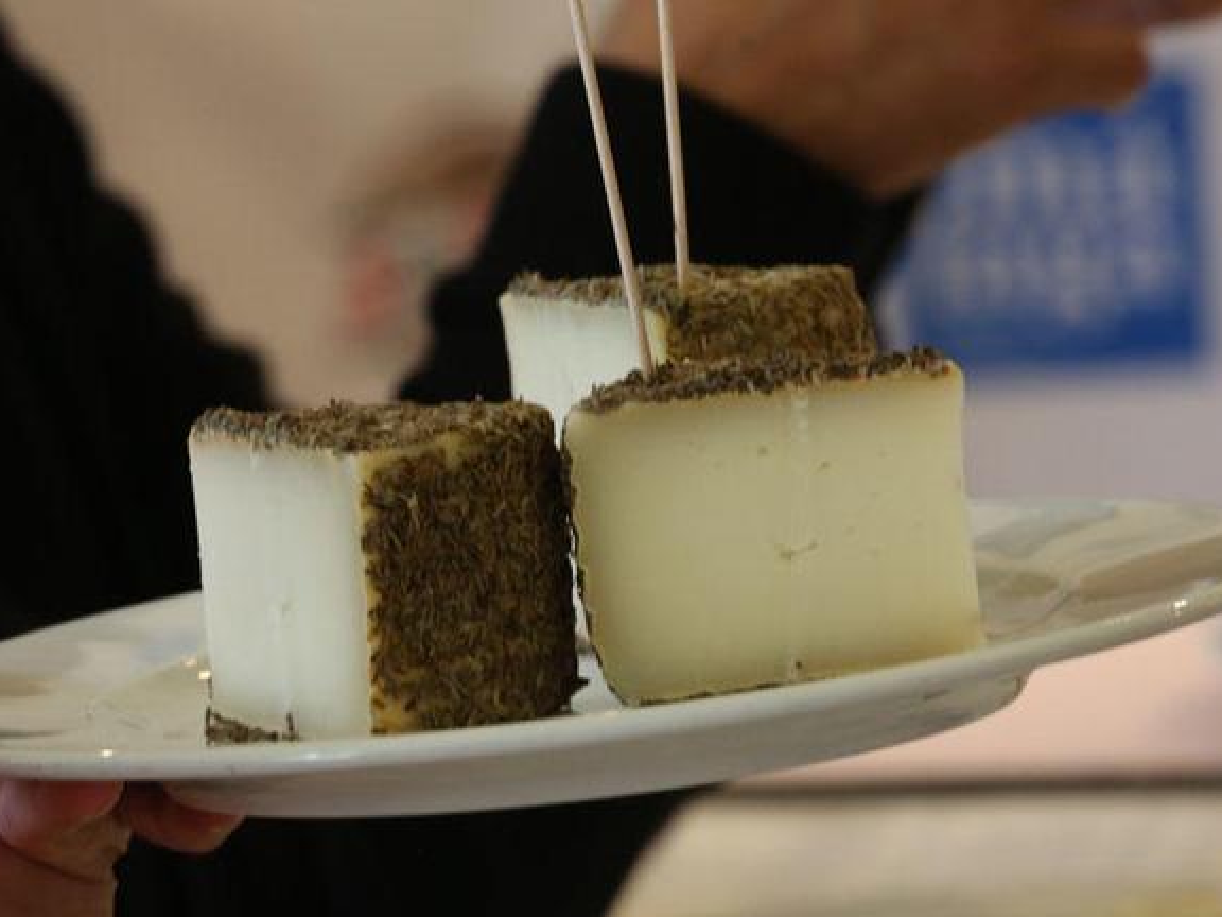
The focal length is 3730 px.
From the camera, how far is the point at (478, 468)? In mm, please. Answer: 608 millimetres.
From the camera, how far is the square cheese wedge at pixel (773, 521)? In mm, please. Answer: 601 millimetres.
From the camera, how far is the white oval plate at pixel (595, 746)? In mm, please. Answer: 530 millimetres.
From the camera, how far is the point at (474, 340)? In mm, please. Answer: 827 millimetres.
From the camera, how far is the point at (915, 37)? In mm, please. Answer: 748 millimetres.
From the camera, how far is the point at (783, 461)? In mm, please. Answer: 598 millimetres.
